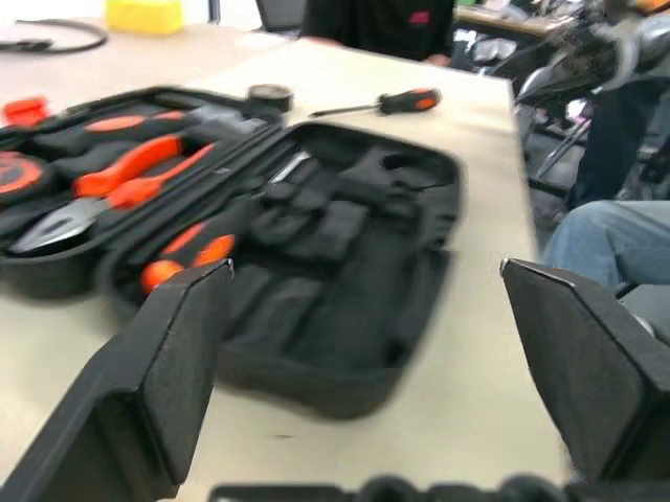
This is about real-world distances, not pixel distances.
What's the length of the vector from the point at (383,442) to the point at (43,104)? No need to be exact. ~33 cm
What's the length of the vector from the point at (229,177) to the point at (549,346)? No need to be exact. ~21 cm
What's the length of the vector from the point at (510,120) to the point at (37,229)? No need to be exact. ~50 cm
Which has the lower depth value, the point at (549,346) or the point at (229,177)? The point at (549,346)
In this picture, how far from the camera is the point at (43,104)? No need to be exact. ~30 cm
How far back from the lens is the point at (37,229)? No need to be exact. ~20 cm
Which one is more distant from the lens: the point at (383,442) or the point at (134,325)? The point at (383,442)
Give me the depth of the point at (510,120). No need to be exact. ~51 cm
